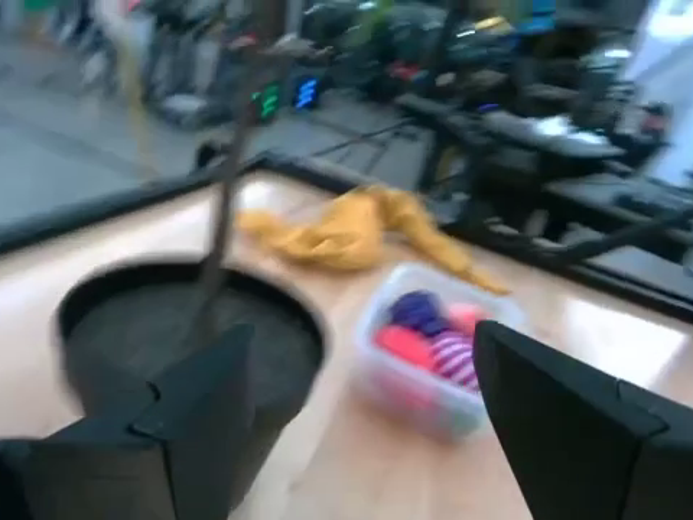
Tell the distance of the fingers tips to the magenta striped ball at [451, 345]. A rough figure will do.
26 centimetres

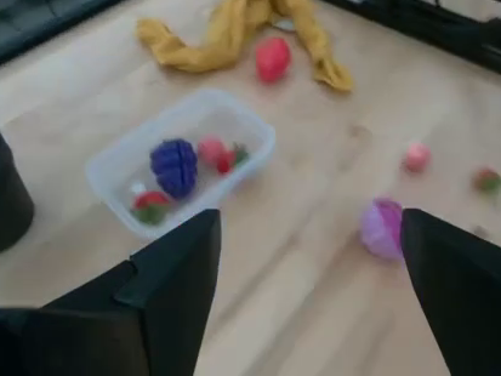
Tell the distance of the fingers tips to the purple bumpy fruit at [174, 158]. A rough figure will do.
31 centimetres

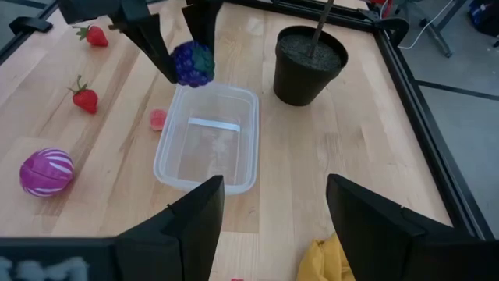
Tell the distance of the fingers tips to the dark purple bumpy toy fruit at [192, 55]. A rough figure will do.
20 centimetres

